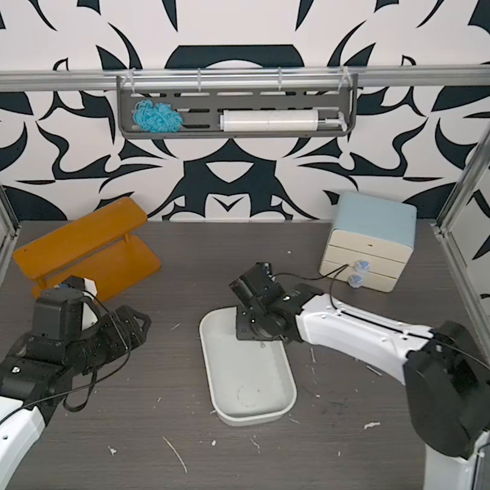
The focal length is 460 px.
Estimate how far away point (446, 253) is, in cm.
120.4
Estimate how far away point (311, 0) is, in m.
0.842
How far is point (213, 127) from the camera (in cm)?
95.8
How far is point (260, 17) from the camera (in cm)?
86.7
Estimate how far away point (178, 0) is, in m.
0.841
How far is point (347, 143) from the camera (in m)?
1.087
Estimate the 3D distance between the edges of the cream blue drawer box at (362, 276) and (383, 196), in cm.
19.5
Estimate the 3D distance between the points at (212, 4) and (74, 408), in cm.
74.1
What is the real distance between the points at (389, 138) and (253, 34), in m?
0.413
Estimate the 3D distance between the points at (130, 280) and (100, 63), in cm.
47.2
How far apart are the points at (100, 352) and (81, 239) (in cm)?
40.8
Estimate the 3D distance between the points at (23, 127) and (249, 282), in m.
0.672
